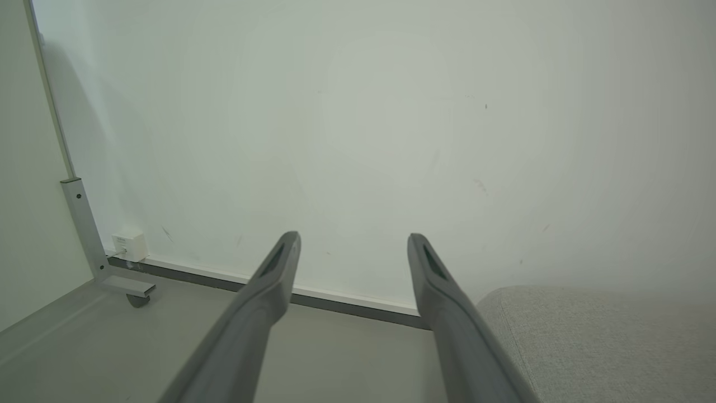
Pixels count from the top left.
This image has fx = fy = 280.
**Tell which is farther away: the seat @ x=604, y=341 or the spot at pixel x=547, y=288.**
The farther one is the spot at pixel x=547, y=288.

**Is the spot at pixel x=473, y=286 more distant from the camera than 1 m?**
No

